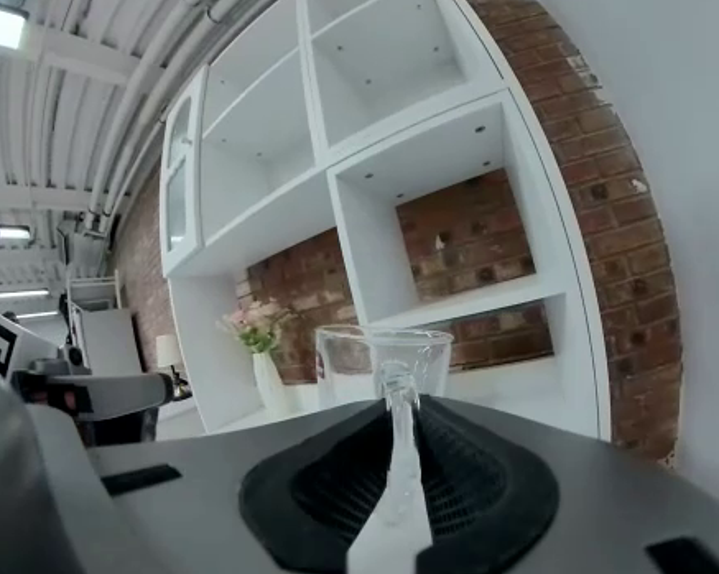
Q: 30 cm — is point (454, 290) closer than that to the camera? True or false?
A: false
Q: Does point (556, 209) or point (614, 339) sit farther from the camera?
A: point (614, 339)
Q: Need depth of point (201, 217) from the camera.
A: about 59.7 cm
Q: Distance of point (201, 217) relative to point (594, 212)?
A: about 95.7 cm
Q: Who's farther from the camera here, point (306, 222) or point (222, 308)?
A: point (222, 308)
